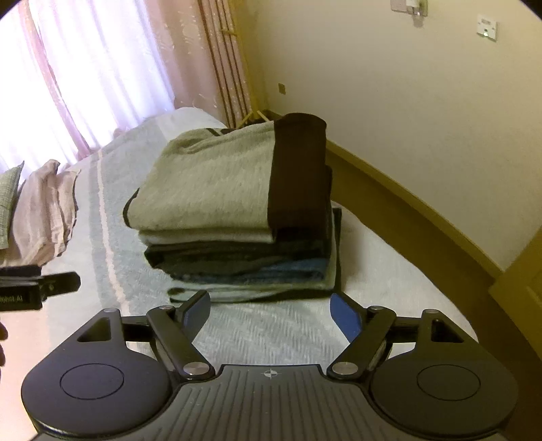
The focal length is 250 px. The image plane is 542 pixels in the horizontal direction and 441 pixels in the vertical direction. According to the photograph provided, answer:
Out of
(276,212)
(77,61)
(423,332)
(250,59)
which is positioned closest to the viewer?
(423,332)

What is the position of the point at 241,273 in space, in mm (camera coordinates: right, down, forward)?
(-36, 65, 408)

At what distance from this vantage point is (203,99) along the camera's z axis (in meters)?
1.639

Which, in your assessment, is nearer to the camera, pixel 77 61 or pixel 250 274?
pixel 250 274

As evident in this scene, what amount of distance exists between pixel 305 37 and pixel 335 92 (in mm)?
417

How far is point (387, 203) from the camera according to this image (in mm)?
1397

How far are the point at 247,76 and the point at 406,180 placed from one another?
134.1 cm

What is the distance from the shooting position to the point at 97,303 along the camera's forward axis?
1.761ft

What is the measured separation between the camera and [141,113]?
4.848 feet

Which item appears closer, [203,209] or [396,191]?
[203,209]

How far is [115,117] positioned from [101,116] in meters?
0.105

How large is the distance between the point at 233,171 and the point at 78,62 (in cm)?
160.4

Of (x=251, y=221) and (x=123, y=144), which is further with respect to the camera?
(x=123, y=144)

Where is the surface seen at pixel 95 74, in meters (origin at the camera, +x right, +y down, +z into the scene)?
(-1.067, -1.010, 1.120)

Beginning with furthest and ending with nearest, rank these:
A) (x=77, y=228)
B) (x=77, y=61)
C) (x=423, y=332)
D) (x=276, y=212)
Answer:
(x=77, y=61)
(x=77, y=228)
(x=276, y=212)
(x=423, y=332)

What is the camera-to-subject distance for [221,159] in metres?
0.395

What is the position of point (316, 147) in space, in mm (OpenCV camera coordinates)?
(83, -134, 380)

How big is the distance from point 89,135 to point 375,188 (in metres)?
1.921

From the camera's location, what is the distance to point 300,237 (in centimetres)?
35.7

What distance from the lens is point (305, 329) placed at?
1.329ft

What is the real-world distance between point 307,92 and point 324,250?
1553 millimetres

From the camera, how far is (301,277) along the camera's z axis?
397 mm

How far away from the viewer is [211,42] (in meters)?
1.382
